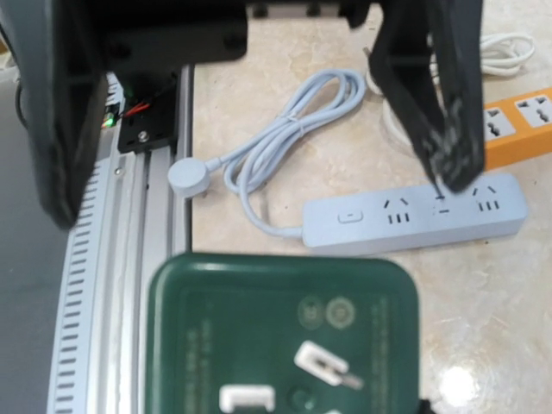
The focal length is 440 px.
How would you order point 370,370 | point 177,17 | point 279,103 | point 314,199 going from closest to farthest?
1. point 370,370
2. point 177,17
3. point 314,199
4. point 279,103

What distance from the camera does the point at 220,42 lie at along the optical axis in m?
0.145

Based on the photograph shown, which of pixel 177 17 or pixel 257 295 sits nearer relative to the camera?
pixel 257 295

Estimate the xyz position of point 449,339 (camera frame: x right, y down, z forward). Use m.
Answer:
(0.126, 0.094, 0.292)

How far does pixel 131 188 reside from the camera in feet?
1.444

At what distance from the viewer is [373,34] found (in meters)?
0.502

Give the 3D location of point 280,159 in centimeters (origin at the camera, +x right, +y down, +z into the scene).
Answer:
(0.9, -4.6, 41.9)

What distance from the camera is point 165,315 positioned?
81 mm

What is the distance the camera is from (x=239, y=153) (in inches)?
15.87

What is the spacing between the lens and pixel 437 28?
0.106 meters

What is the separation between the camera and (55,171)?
8.9 cm

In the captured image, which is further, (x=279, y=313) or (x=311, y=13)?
(x=311, y=13)

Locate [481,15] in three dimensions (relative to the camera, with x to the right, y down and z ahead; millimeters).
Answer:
(53, -49, 100)

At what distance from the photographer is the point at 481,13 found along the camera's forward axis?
100 millimetres

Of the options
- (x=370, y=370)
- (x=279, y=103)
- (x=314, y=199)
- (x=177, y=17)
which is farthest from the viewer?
(x=279, y=103)

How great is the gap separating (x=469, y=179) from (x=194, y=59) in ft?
0.330

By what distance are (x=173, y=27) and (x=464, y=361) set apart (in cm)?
27.6

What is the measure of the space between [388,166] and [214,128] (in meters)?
0.191

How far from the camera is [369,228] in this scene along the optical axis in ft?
1.067

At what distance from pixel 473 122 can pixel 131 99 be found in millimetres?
474

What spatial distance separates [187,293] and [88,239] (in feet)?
1.218

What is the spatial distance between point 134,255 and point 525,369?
1.087 ft

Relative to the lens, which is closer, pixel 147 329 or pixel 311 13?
pixel 147 329
